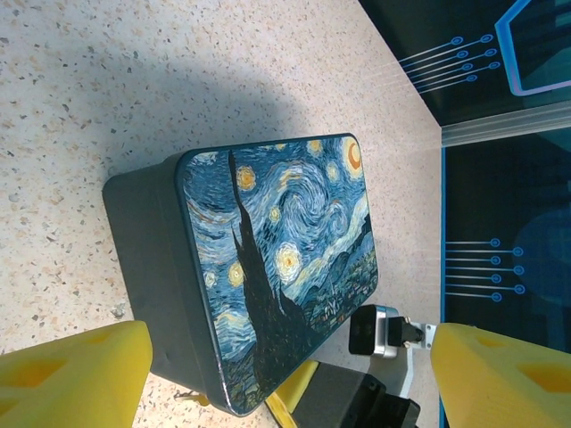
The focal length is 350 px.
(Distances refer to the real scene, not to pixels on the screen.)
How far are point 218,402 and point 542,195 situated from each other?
76.8 centimetres

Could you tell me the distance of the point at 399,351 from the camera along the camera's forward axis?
0.273 m

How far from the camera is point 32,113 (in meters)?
0.167

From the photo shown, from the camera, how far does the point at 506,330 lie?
2.186 ft

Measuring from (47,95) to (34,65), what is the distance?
0.58 inches

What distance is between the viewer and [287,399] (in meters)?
0.219

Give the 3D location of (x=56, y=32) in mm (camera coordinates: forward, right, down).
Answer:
(178, -118, -94)

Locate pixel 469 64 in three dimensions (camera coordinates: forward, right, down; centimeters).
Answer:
(60.8, 32.6, -26.3)

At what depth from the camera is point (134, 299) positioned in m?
0.194

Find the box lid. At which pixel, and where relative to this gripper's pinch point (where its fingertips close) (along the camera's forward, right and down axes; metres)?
[285, 258], offset (0.102, -0.001, -0.009)

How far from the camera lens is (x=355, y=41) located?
18.03 inches

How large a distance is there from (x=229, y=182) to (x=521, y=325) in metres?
0.719

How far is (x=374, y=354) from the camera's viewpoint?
0.272 metres

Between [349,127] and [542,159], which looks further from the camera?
[542,159]

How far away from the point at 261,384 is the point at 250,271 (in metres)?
0.057

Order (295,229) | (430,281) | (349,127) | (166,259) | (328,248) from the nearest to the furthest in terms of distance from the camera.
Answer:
(166,259) < (295,229) < (328,248) < (349,127) < (430,281)

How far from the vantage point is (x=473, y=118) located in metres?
0.766

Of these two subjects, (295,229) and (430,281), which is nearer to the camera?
(295,229)
